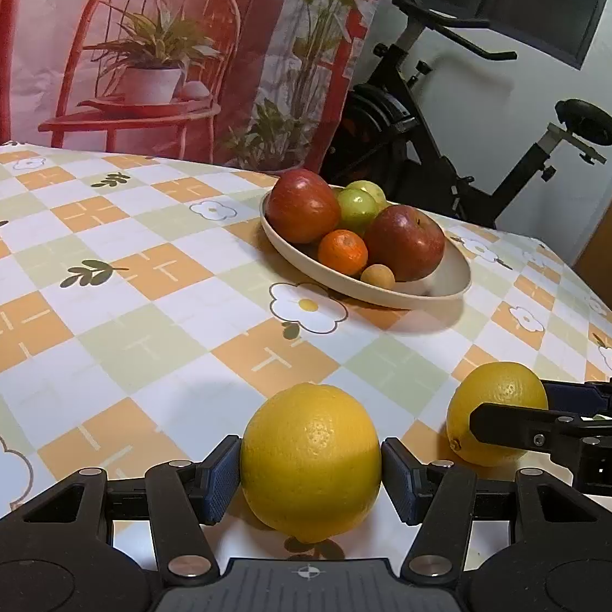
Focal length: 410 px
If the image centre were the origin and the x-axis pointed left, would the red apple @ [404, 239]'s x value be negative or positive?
negative
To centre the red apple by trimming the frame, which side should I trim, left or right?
left
